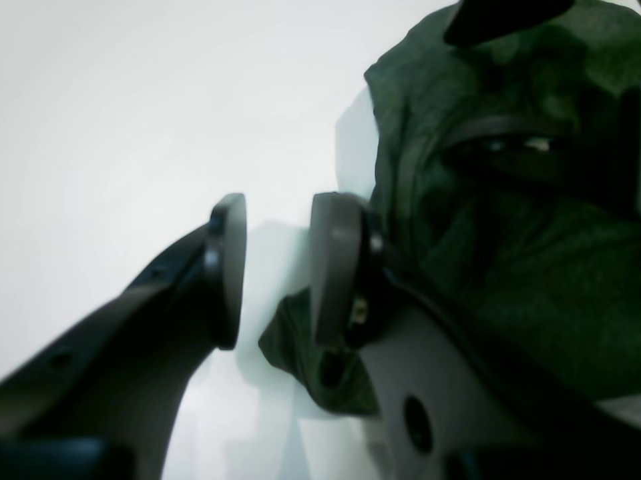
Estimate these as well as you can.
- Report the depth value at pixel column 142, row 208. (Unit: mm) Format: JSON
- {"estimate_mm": 176}
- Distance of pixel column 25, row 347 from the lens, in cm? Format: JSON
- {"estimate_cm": 16}
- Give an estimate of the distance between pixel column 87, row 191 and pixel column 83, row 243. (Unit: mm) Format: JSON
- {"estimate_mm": 27}
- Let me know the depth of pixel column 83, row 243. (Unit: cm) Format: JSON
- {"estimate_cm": 17}
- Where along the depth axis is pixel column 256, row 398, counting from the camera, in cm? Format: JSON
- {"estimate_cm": 17}
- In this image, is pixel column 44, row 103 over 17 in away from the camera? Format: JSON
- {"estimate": false}
